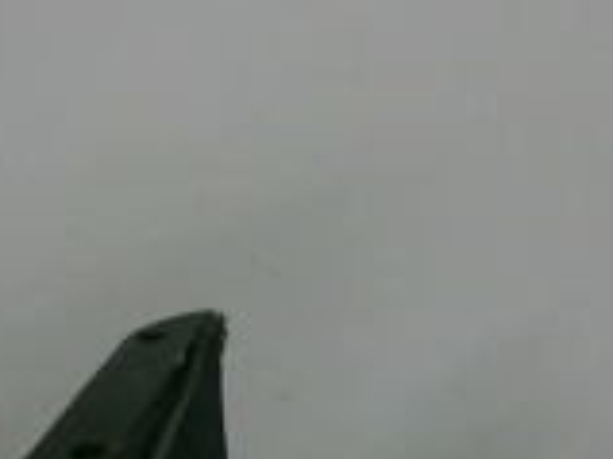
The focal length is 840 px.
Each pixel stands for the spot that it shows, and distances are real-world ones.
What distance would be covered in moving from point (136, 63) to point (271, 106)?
3.3 centimetres

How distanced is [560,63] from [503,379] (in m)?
0.093

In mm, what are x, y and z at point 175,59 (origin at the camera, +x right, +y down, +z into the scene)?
(-30, -40, 208)

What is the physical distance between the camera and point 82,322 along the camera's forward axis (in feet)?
0.562

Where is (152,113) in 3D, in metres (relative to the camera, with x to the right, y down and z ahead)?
(-0.035, -0.026, 0.199)

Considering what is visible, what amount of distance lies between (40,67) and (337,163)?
7.1 centimetres

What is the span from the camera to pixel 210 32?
0.213 meters

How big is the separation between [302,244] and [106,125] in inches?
2.06

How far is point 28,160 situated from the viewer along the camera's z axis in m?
0.190

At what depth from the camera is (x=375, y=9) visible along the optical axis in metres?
0.224

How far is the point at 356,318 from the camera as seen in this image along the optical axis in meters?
0.179

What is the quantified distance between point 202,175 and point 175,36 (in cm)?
4.0

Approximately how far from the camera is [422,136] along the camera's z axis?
20.5cm

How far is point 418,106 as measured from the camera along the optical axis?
209 mm

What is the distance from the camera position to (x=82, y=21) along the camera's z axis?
0.211 m

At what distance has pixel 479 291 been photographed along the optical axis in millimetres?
186

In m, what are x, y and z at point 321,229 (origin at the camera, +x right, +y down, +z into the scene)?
(0.004, 0.000, 0.189)
